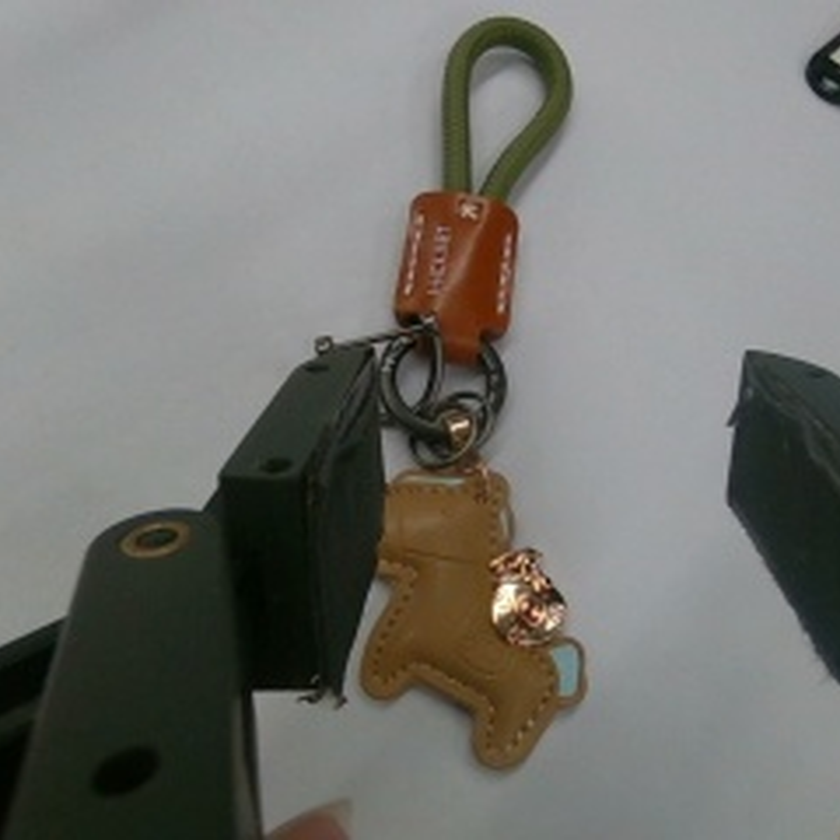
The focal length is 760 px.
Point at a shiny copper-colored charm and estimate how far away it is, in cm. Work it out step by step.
Position in the image: (523, 607)
Edge pixels: (528, 551), (528, 645)
Apparent size = 645 - 551 = 94 px
Real size: about 1.8 cm
Distance = focal length * real size / apparent size = 760 * 1.8 / 94 = 14.6 cm
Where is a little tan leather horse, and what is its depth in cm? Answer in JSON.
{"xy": [477, 638], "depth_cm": 14.5}
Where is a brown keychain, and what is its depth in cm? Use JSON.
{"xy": [470, 579], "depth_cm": 14.9}
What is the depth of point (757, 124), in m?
0.217
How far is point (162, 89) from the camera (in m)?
0.187
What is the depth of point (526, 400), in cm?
17.1
